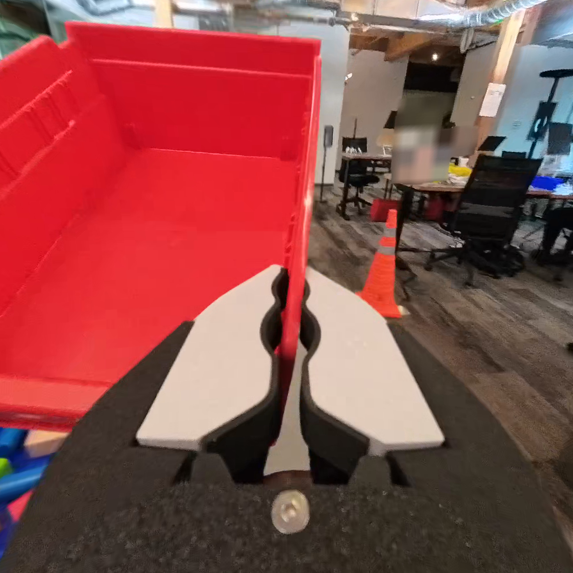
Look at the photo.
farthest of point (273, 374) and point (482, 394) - Point (482, 394).
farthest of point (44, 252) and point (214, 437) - Point (44, 252).
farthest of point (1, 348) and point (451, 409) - Point (1, 348).
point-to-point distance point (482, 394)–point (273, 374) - 1.838 m.
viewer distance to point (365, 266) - 2.966 m.
